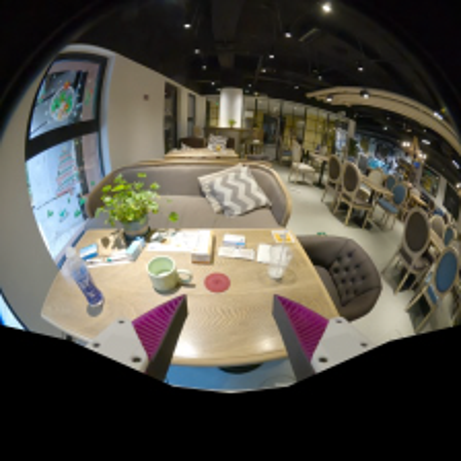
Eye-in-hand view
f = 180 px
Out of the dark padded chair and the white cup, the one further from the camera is the dark padded chair.
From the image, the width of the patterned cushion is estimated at 344 mm.
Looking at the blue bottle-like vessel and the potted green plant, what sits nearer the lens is the blue bottle-like vessel.
